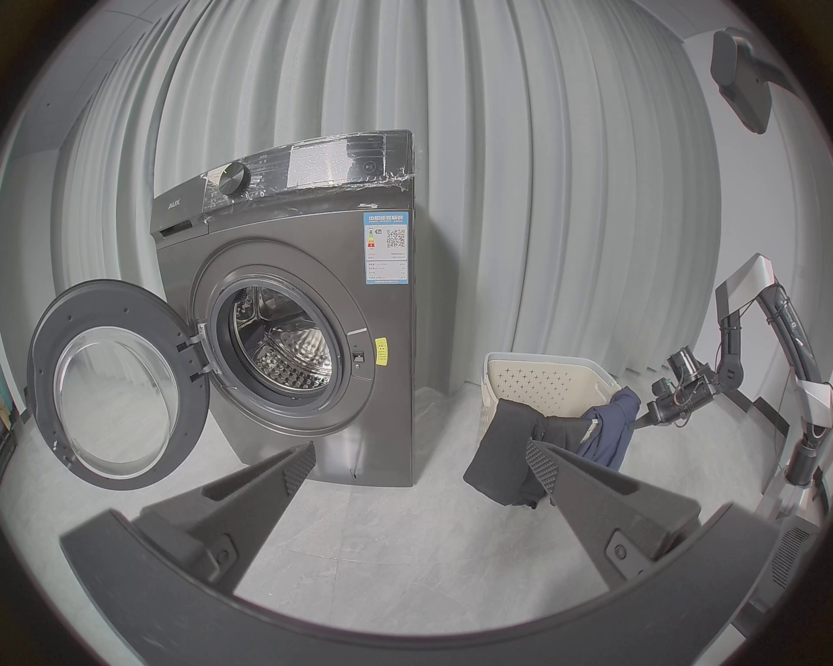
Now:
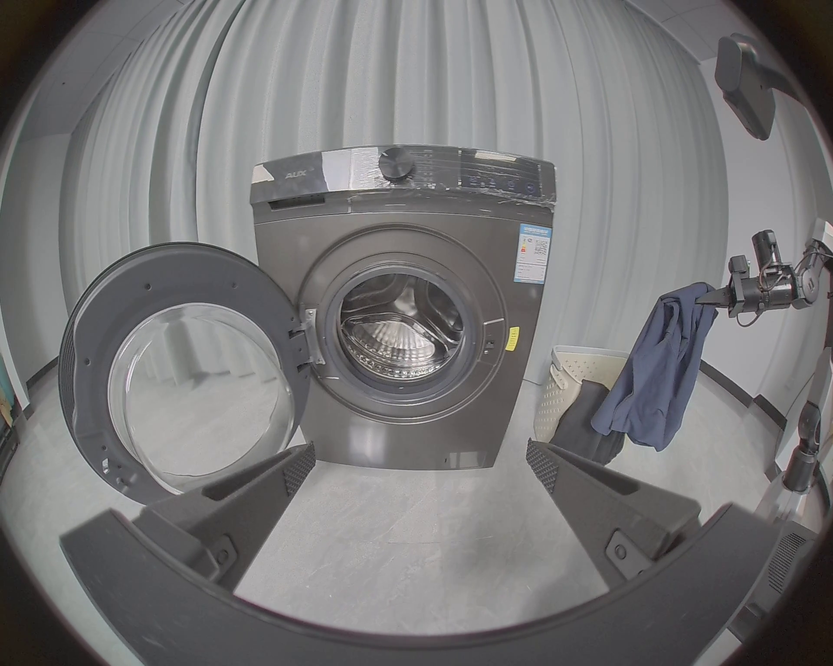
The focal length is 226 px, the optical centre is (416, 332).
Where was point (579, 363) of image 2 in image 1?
[525, 372]
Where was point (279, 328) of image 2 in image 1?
[168, 342]
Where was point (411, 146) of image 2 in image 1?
[250, 156]
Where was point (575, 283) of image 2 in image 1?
[532, 279]
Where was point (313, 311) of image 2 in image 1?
[203, 325]
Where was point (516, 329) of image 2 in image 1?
[382, 341]
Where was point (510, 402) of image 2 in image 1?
[404, 422]
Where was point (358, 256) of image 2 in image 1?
[224, 272]
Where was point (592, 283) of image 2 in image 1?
[552, 278]
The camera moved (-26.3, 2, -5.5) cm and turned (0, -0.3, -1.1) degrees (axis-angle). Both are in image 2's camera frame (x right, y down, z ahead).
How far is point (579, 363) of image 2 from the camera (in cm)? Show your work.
Match in image 1: (525, 372)
Lens distortion: too large to triangulate
Depth ≈ 72.6 cm
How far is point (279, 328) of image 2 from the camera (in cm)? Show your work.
Match in image 1: (168, 342)
Lens distortion: too large to triangulate
Depth ≈ 37.3 cm
